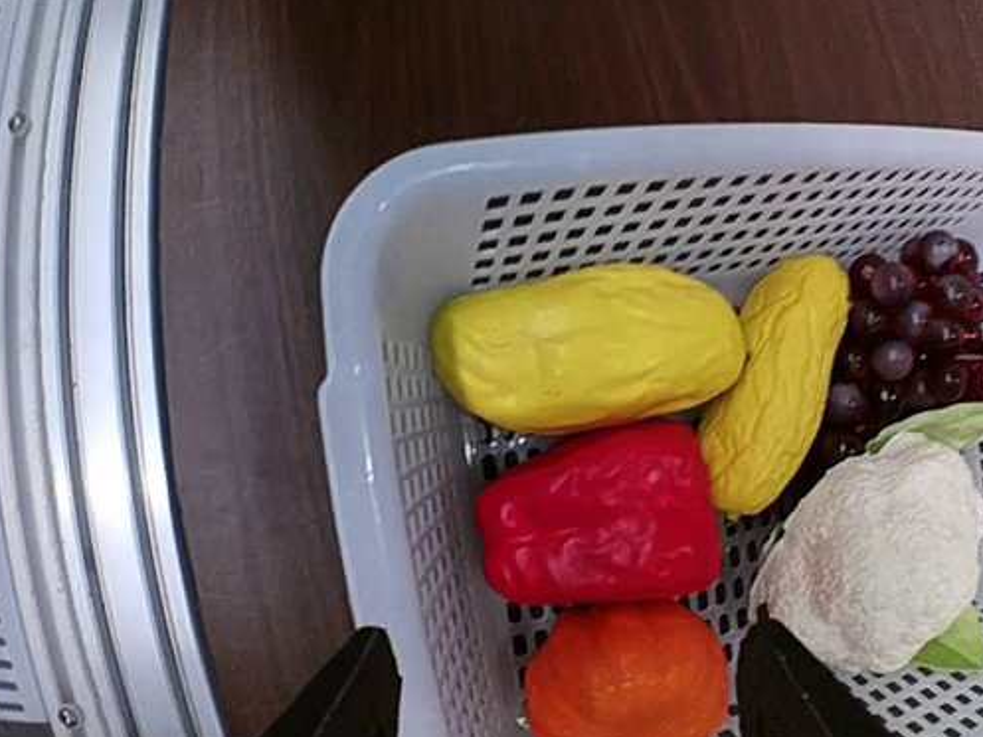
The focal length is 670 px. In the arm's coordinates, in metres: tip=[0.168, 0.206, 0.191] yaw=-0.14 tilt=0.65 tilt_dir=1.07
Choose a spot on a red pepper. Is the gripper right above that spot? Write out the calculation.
Red pepper: pixel (608, 518)
Spot straight below the gripper: (460, 524)
Gap right in the picture ≈ 0.045 m
Gap up in the picture ≈ 0.005 m
Picture right, in the arm's axes = (cos(yaw), sin(yaw)) = (cos(-0.14), sin(-0.14)) = (0.990, -0.140)
Picture up, in the arm's axes = (-sin(yaw), cos(yaw)) = (0.140, 0.990)
Move = gap right × picture right + gap up × picture up = 0.045 × (0.990, -0.140) + 0.005 × (0.140, 0.990) = (0.045, -0.001) m
Goal = tip + move = (0.168, 0.206) + (0.045, -0.001) = (0.213, 0.205) m
Distance to move = √(0.045² + (-0.001)²) = 0.045 m
Lined up (within 0.02 m)? 0.045 ≥ 0.02, so no
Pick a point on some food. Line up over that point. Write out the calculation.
Food: pixel (594, 346)
Spot straight below the gripper: (460, 524)
Gap right in the picture ≈ 0.044 m
Gap up in the picture ≈ 0.064 m
Picture right, in the arm's axes = (cos(yaw), sin(yaw)) = (cos(-0.14), sin(-0.14)) = (0.990, -0.140)
Picture up, in the arm's axes = (-sin(yaw), cos(yaw)) = (0.140, 0.990)
Move = gap right × picture right + gap up × picture up = 0.044 × (0.990, -0.140) + 0.064 × (0.140, 0.990) = (0.053, 0.057) m
Goal = tip + move = (0.168, 0.206) + (0.053, 0.057) = (0.221, 0.263) m
Distance to move = √(0.053² + 0.057²) = 0.078 m
Lined up before moving (within 0.02 m)? 0.078 ≥ 0.02, so no
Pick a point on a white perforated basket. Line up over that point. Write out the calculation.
White perforated basket: pixel (713, 202)
Spot straight below the gripper: (460, 524)
Gap right in the picture ≈ 0.083 m
Gap up in the picture ≈ 0.114 m
Picture right, in the arm's axes = (cos(yaw), sin(yaw)) = (cos(-0.14), sin(-0.14)) = (0.990, -0.140)
Picture up, in the arm's axes = (-sin(yaw), cos(yaw)) = (0.140, 0.990)
Move = gap right × picture right + gap up × picture up = 0.083 × (0.990, -0.140) + 0.114 × (0.140, 0.990) = (0.098, 0.101) m
Goal = tip + move = (0.168, 0.206) + (0.098, 0.101) = (0.266, 0.307) m
Distance to move = √(0.098² + 0.101²) = 0.141 m
Lined up before moving (within 0.02 m)? 0.141 ≥ 0.02, so no
